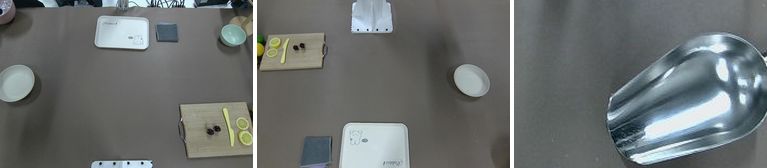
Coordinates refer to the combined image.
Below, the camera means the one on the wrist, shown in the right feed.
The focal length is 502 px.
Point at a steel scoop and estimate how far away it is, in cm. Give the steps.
Location: (692, 98)
Endpoints: (723, 32), (751, 132)
Span in pixels = √((751 - 723)² + (132 - 32)²) = 104 px
Actual span ≈ 9.1 cm
Depth = focal length × actual span / span in pixels = 502 × 9.1 / 104 = 43.9 cm
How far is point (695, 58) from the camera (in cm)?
44.2
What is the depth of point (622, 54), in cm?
48.1
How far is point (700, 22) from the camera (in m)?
0.49
